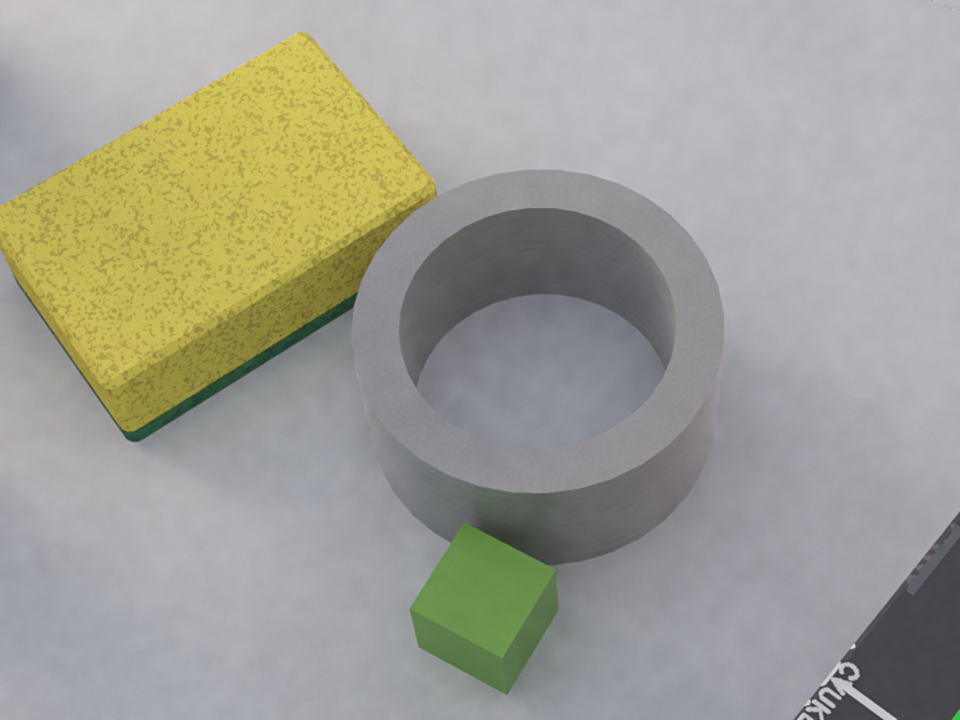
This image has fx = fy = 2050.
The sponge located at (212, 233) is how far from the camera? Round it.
60 cm.

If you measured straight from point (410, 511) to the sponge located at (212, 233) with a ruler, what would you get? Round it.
My estimate is 10 cm.

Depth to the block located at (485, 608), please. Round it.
Maybe 54 cm.

